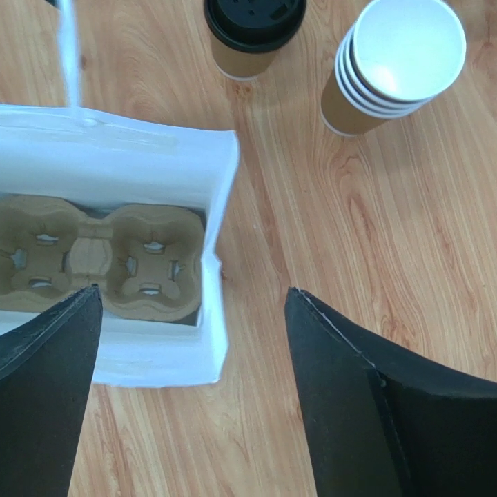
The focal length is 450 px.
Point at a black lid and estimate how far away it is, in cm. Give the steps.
Pixel: (252, 25)
Opposite edges: (209, 26), (299, 26)
Size in pixels = 299 − 209 = 90 px
Real size ≈ 7.7 cm
Distance = focal length × real size ÷ size in pixels = 450 × 7.7 ÷ 90 = 38.5 cm
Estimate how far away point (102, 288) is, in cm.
40.7
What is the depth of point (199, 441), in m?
0.44
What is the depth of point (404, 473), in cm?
6.6
